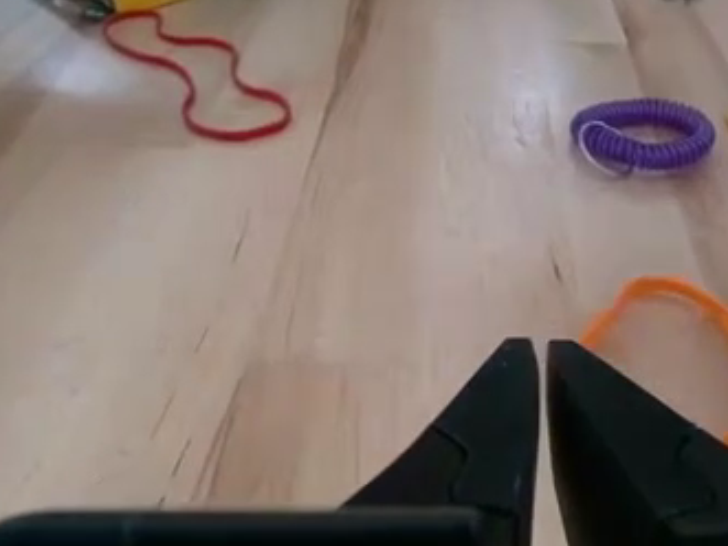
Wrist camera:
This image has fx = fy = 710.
### between point (548,53) and point (489,153) which is further from camera
point (548,53)

### Report the depth value at point (396,496).
63 mm

### From the camera, how far is point (511,113)?
291 mm

### Quick one: depth of point (273,289)?
221 mm

### If I'm looking through this camera, how far away is point (368,243)?
234 mm

### Give the 3D distance separating point (273,289) and point (489,153).
102 mm

